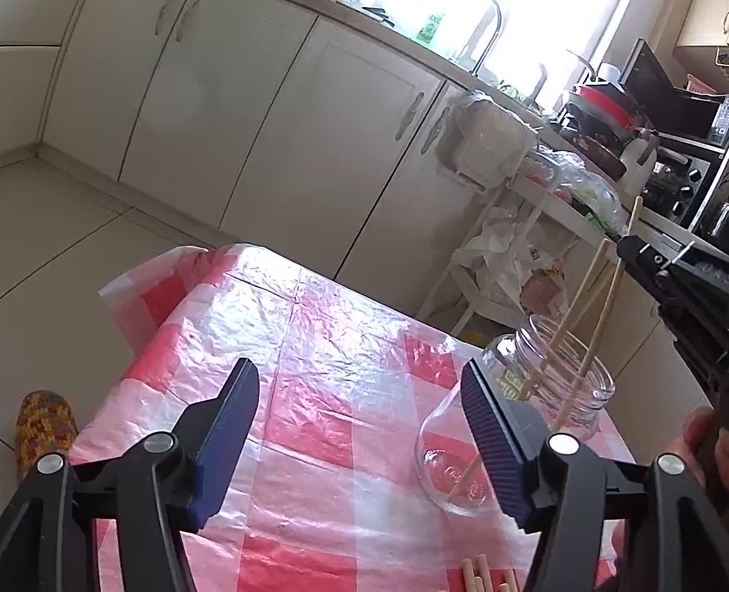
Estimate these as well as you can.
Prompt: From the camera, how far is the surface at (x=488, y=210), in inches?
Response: 38.6 in

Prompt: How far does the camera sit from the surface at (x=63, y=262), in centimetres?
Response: 73.2 cm

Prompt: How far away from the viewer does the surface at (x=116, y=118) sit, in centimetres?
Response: 90.7 cm

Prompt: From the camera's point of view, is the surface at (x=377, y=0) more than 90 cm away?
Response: Yep

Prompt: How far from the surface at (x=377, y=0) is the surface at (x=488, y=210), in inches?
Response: 39.9 in

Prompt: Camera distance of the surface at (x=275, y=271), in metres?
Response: 0.342 m

